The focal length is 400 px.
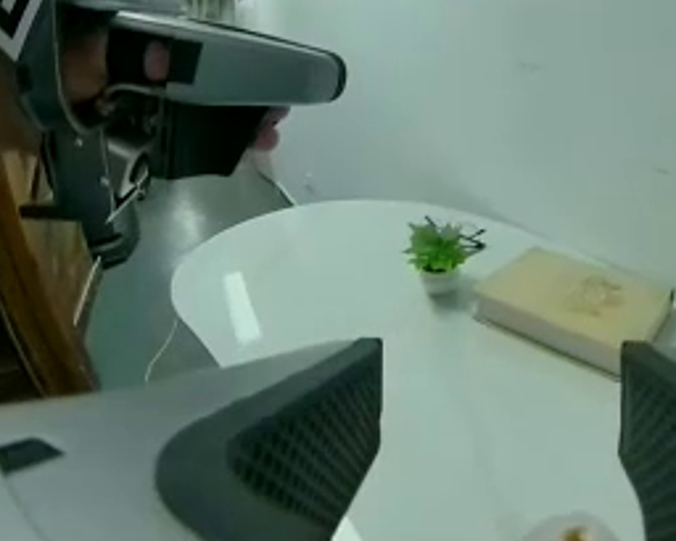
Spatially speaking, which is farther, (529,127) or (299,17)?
(299,17)

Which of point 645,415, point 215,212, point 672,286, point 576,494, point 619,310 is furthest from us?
point 215,212

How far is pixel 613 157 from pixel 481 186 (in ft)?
1.177

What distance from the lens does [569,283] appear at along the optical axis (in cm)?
46.7

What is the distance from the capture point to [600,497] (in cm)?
29.7

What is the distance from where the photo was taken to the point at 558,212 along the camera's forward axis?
62.3 cm

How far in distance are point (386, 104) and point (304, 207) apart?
41.7cm

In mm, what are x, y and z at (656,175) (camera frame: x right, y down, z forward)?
(422, -106, 413)

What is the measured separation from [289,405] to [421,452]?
1.174 feet

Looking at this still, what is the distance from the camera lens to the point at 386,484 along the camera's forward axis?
0.379 metres

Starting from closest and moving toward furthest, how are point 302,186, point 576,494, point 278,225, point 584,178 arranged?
point 576,494
point 584,178
point 278,225
point 302,186

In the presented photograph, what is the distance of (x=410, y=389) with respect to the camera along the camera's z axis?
0.471 meters

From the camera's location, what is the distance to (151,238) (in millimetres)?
3179

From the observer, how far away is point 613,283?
1.443 ft

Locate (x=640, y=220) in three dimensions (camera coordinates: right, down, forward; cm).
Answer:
(42.7, -4.8, 46.6)

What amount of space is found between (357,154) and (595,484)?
1366mm

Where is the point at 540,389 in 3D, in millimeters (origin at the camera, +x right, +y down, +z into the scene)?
(210, 143, 415)

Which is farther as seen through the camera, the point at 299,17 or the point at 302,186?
the point at 302,186

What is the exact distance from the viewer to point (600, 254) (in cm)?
56.3

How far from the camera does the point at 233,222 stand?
330.2cm

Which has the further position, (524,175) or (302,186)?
(302,186)

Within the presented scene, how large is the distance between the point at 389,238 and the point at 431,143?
32.5 cm

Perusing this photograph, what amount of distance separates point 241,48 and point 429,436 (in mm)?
385
